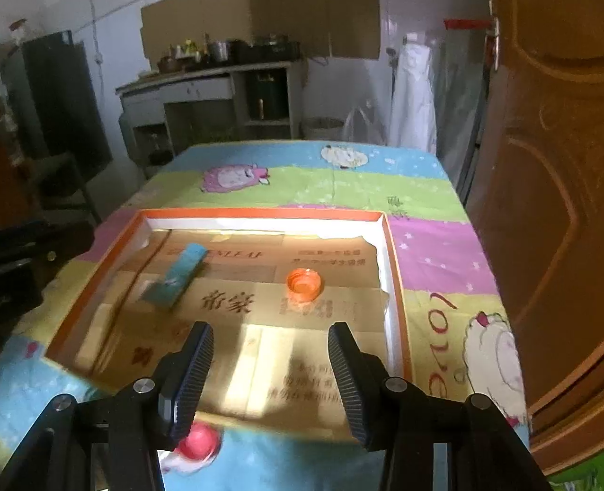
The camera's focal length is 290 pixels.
1. Say the depth of the point at (377, 155).
521 mm
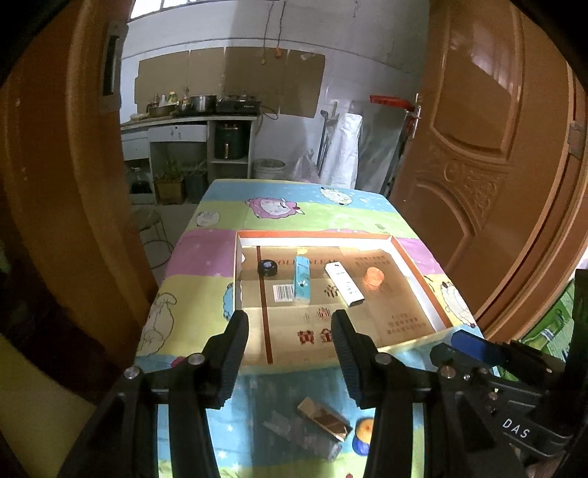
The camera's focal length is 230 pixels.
2. Say the depth of the point at (364, 324).
288 mm
